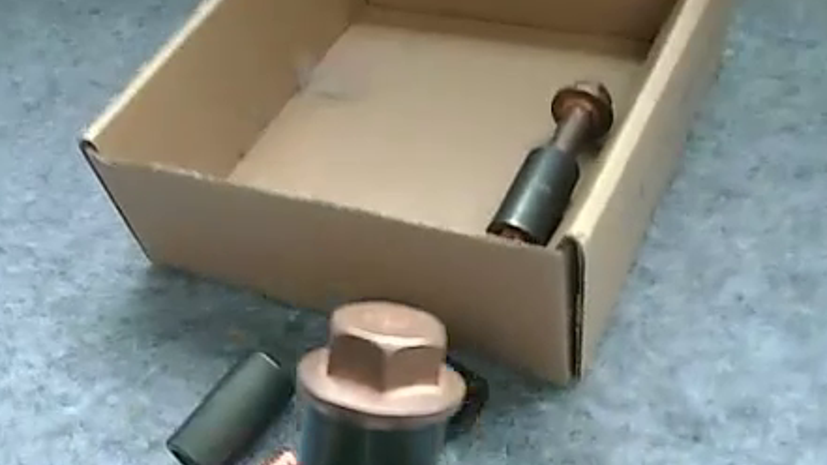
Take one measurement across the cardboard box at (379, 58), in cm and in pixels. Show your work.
Actual size ≈ 15.7 cm
Edge pixels: (203, 5), (680, 150)
Size in pixels = √((680 - 203)² + (150 - 5)²) = 499 px
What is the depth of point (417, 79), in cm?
31.6
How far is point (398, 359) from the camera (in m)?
0.096
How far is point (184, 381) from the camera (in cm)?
25.0
